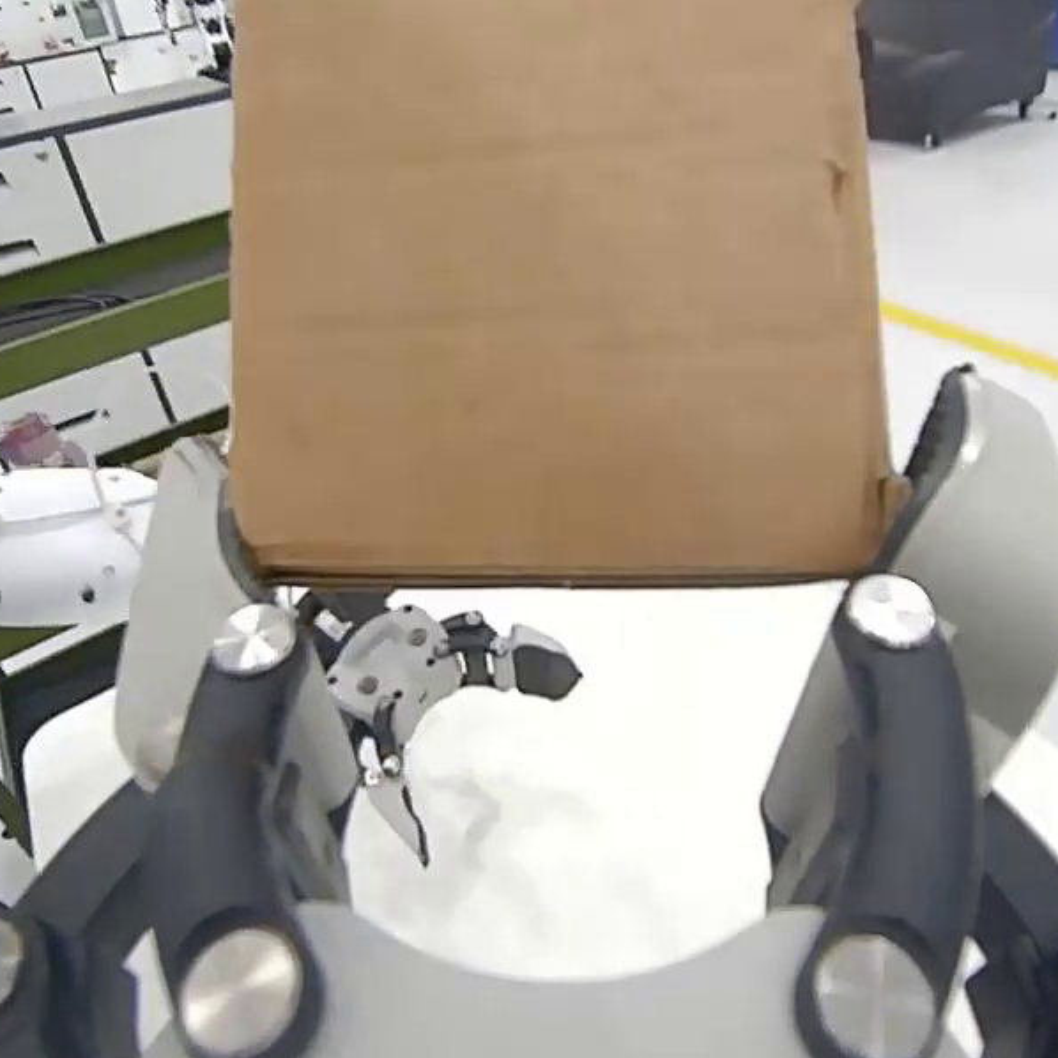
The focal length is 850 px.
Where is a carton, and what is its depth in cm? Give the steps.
Pixel: (545, 241)
Edges: (231, 286), (874, 233)
Apparent span = sqrt((874 - 231)^2 + (286 - 233)^2) = 645 px
Actual span: about 7.7 cm
Depth = focal length * actual span / apparent span = 850 * 7.7 / 645 = 10.1 cm
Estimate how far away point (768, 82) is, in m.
0.096
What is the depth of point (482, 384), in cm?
10.0
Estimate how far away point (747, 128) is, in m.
0.096
